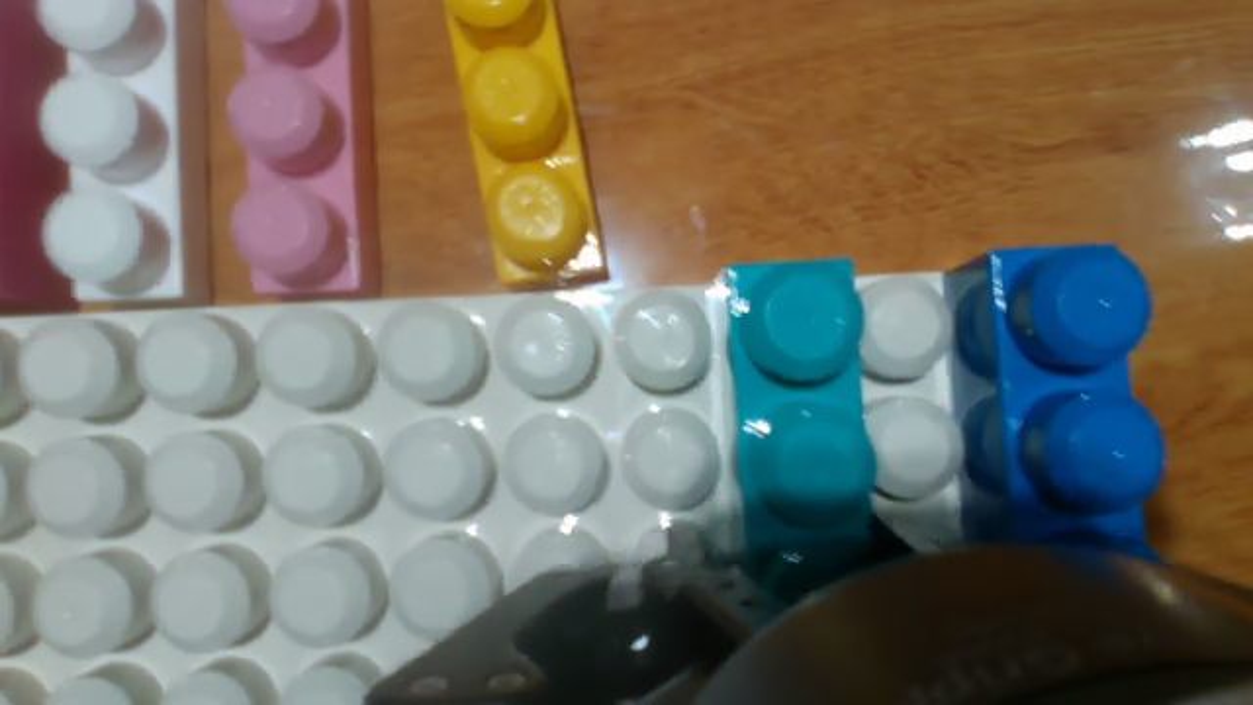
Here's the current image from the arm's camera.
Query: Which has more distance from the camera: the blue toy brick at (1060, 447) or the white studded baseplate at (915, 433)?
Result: white studded baseplate
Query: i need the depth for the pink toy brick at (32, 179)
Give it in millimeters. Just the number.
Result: 255
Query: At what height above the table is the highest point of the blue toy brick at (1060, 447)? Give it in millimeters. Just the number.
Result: 76
